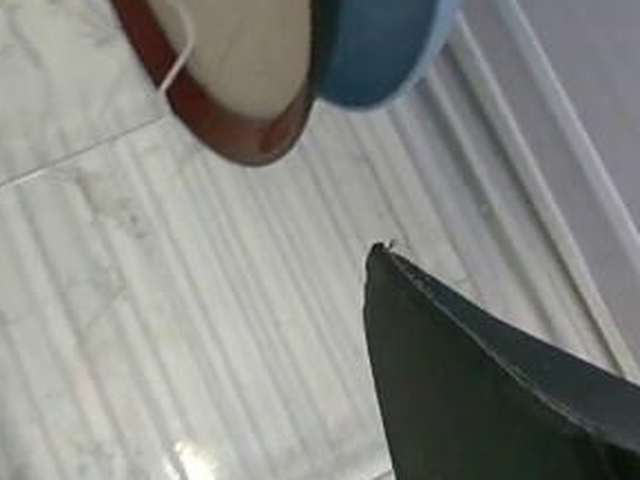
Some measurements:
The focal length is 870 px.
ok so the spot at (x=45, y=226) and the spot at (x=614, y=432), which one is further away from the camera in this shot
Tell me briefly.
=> The spot at (x=45, y=226), by depth.
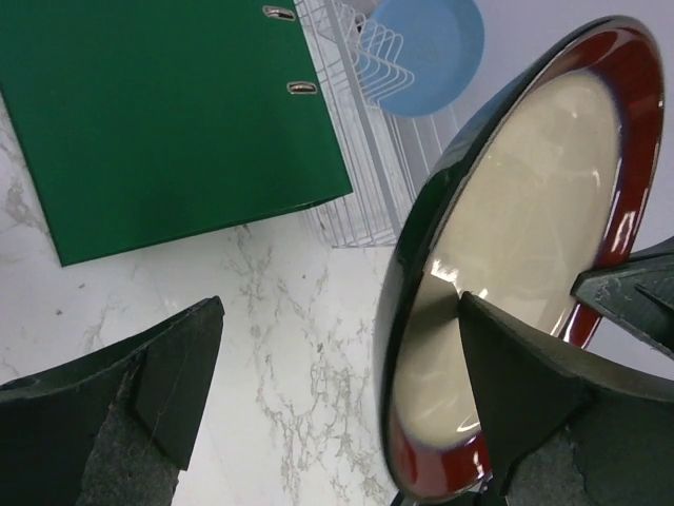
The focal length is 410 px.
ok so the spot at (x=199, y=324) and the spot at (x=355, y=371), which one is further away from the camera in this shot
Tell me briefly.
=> The spot at (x=355, y=371), by depth.
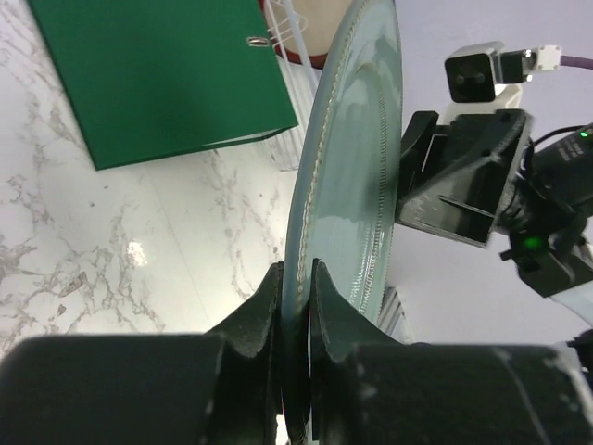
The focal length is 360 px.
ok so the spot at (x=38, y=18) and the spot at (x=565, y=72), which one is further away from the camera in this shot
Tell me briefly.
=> The spot at (x=565, y=72), by depth.
